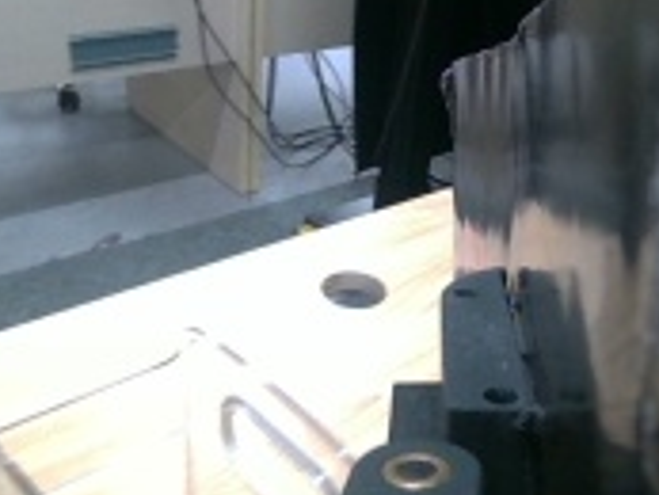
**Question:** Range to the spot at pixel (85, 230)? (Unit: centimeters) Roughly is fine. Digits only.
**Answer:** 181

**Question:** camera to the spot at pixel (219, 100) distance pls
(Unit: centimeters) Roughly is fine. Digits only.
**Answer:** 196

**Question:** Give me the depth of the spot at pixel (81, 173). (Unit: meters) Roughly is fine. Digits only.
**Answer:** 2.02

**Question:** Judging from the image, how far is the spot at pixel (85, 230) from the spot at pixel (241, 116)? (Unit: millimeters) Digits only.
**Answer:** 418

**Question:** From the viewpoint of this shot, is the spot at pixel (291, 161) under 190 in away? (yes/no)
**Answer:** Yes.

